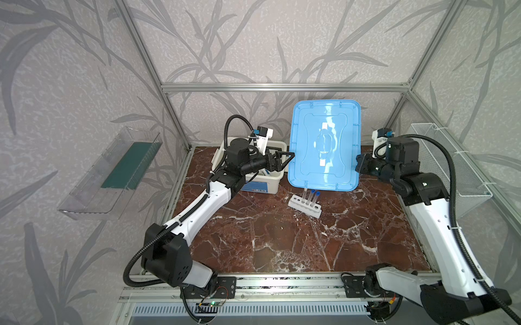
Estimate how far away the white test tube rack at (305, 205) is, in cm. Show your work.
Edge pixels: (288, 198), (322, 212)
Physical size ≈ 16.5 cm
Apparent size = √((322 − 288)² + (212 − 198)²) = 37 px
Focal length ≈ 200 px
Depth = focal length × physical size / apparent size = 200 × 16.5 / 37 = 89.2 cm
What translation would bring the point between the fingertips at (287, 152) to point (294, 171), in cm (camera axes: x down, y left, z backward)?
7.1, -2.9, -1.8
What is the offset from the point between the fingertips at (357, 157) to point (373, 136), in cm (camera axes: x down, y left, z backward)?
-6.3, -1.4, 8.5
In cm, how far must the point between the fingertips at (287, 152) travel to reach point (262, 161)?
11.4
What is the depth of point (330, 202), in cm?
100.2
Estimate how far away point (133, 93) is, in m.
0.815
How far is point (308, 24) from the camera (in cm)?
79.4
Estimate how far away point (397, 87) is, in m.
0.972
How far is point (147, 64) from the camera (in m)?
0.865
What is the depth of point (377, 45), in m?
0.855
